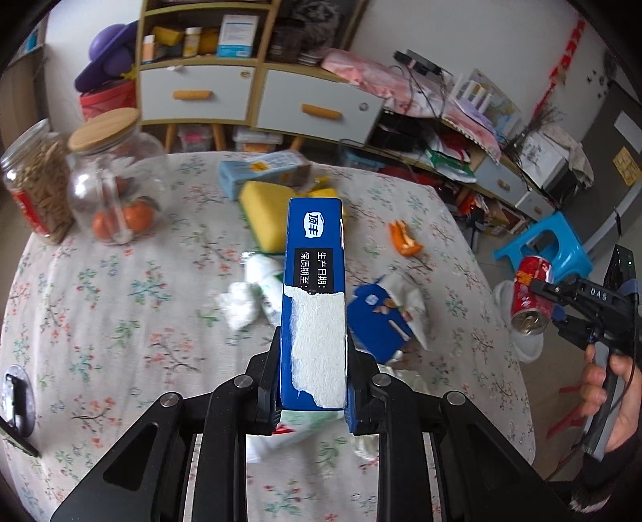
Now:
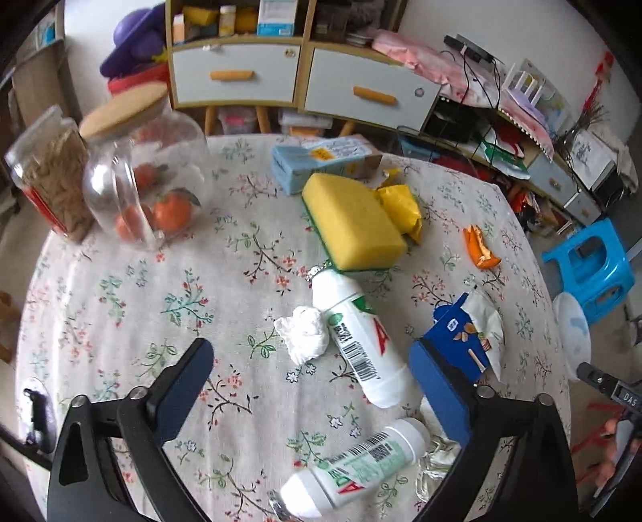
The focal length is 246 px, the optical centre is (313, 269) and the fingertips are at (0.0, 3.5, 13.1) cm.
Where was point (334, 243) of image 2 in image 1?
[261, 233]
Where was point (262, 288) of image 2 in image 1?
[208, 273]
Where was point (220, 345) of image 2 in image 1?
[175, 319]
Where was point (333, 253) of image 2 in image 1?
[261, 241]
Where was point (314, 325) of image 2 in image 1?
[244, 294]
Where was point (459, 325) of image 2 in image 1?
[379, 301]
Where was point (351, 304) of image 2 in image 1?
[274, 278]
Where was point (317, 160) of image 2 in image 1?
[255, 171]
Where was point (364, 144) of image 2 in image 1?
[297, 156]
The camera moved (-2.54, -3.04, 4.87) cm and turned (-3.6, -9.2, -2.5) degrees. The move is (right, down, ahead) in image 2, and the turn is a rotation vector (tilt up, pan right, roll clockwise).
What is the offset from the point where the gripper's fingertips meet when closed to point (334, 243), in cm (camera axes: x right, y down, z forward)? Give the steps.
Match in image 1: (261, 233)
Lens distortion: small
With the camera's turn undone = (261, 233) rotated by (3.6, 9.2, 2.5) degrees = (303, 217)
Disparity in x = 303 - 334 = -31 px
Pixels from centre = 303 - 313 = -10 px
Depth = (focal length · move right - pixels from centre · move ahead) / disparity = (246 · (-2.54) - (-10) · 4.87) / (-31) = (-624.84 - (-48.7)) / (-31) = -576.14 / (-31) = 18.6 cm
Right of the camera = (x - centre x) · depth / focal length = (334 - 313) · 18.6 / 246 = 1.6 cm
Down from the camera = (y - centre y) · depth / focal length = (243 - 269) · 18.6 / 246 = -2.0 cm
Offset = (right, down, depth) - fingertips = (1.6, -2.0, 18.6) - (0.0, 3.5, 13.1) = (1.6, -5.5, 5.5) cm
Is that point where the fingertips would close? no
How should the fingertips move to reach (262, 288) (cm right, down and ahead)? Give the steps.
Match in image 1: (208, 273)
Lens distortion: small
With the camera's turn undone = (208, 273) rotated by (3.6, 9.2, 2.5) degrees = (252, 254)
Disparity in y = 254 - 288 = -34 px
Pixels from centre = 254 - 269 = -15 px
Depth = (focal length · move down - pixels from centre · move ahead) / disparity = (246 · (-3.04) - (-15) · 4.87) / (-34) = (-747.84 - (-73.05)) / (-34) = -674.79 / (-34) = 19.8 cm
Right of the camera = (x - centre x) · depth / focal length = (262 - 313) · 19.8 / 246 = -4.1 cm
Down from the camera = (y - centre y) · depth / focal length = (288 - 269) · 19.8 / 246 = 1.5 cm
Offset = (right, down, depth) - fingertips = (-4.1, 1.5, 19.8) - (0.0, 3.5, 13.1) = (-4.1, -2.0, 6.7) cm
Is that point where the fingertips would close? no
